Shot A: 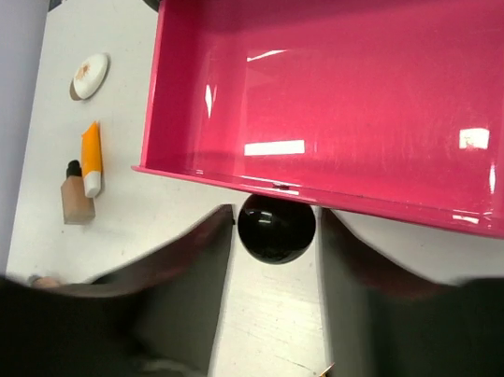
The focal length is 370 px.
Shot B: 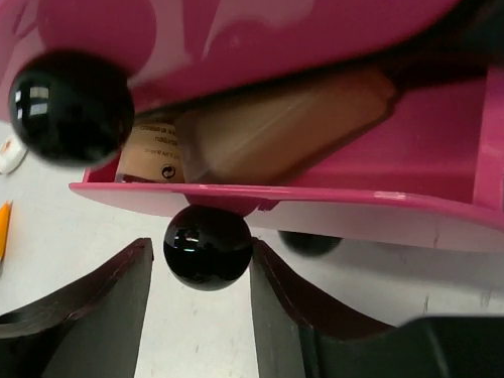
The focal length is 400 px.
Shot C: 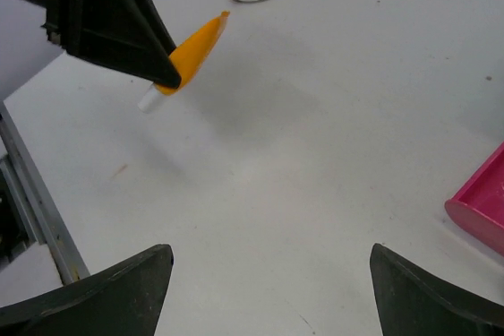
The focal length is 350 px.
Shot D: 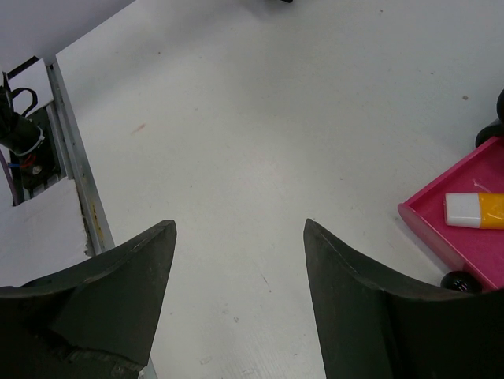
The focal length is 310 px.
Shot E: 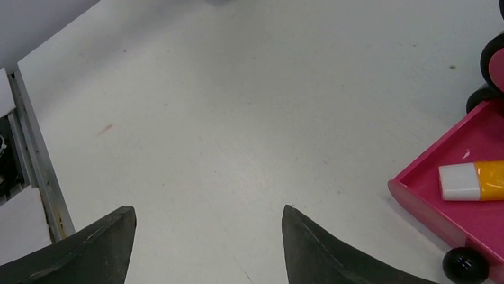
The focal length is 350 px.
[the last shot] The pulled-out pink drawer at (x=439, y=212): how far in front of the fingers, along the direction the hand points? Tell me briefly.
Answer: Estimated 7.4 cm.
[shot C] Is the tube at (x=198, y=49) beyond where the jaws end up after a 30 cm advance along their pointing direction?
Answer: no
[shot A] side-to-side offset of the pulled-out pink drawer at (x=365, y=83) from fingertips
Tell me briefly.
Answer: 3.7 cm to the right to line up with the pulled-out pink drawer at (x=365, y=83).
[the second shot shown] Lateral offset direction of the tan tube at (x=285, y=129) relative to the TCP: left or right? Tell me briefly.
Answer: Right, that's it.
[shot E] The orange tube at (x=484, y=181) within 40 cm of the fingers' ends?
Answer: yes
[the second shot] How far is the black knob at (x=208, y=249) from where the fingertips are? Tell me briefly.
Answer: About 2.4 cm.
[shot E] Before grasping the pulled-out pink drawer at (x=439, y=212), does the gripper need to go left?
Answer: no
